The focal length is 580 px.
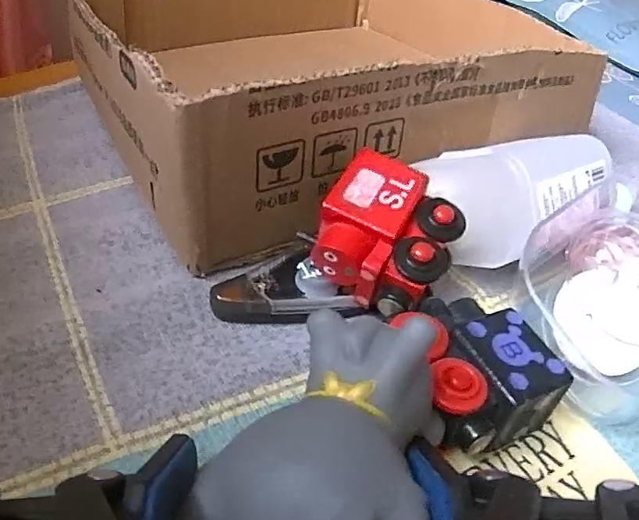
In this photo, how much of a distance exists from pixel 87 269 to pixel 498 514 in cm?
19.3

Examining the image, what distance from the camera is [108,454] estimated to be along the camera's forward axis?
0.541 feet

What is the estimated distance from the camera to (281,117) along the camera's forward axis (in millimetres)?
201

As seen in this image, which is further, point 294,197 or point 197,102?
point 294,197

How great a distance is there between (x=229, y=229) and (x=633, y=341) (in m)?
0.16

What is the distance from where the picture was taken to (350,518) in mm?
108

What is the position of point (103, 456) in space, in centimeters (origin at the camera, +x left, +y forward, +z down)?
(6.6, 16.4, 5.9)

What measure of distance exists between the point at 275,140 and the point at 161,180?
0.160ft

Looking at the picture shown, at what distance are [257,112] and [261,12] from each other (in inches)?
10.80

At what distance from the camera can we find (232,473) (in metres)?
0.12

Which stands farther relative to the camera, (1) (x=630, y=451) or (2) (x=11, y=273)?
(2) (x=11, y=273)

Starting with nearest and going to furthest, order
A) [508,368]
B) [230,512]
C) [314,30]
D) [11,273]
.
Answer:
[230,512] < [508,368] < [11,273] < [314,30]

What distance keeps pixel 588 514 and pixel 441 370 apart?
0.08m

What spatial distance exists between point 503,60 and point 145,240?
0.18 m

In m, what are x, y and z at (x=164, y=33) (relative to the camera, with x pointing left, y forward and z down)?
(0.111, 0.394, -0.166)

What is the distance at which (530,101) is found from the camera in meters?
0.27

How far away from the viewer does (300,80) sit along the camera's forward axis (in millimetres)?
197

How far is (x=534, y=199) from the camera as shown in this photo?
0.21 metres

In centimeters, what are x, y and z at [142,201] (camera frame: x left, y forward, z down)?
(8.4, 26.8, -2.9)

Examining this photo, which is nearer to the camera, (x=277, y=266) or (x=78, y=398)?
(x=78, y=398)

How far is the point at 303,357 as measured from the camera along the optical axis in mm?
203

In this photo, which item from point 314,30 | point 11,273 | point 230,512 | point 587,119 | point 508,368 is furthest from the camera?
point 314,30

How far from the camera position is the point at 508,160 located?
209 millimetres
